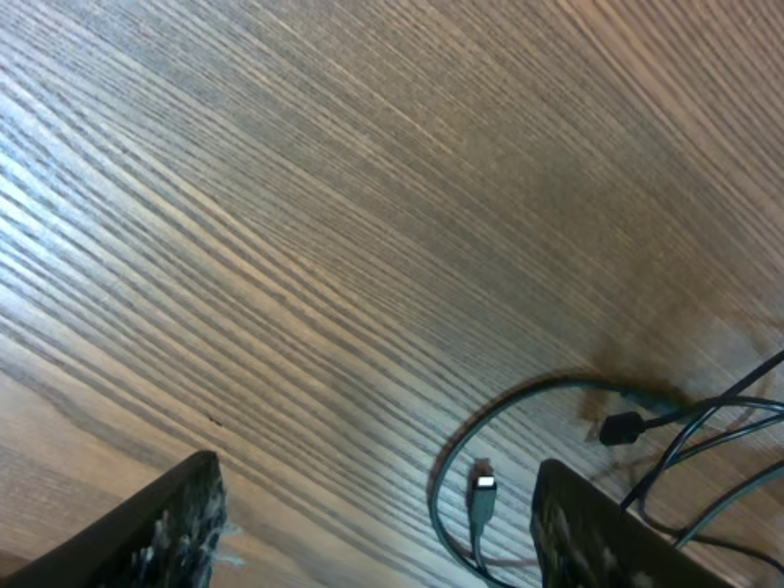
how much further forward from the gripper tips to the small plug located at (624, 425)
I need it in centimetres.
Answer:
13
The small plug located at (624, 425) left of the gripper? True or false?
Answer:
false
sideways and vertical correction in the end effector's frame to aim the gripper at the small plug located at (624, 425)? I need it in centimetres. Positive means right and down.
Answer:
[12, 9]
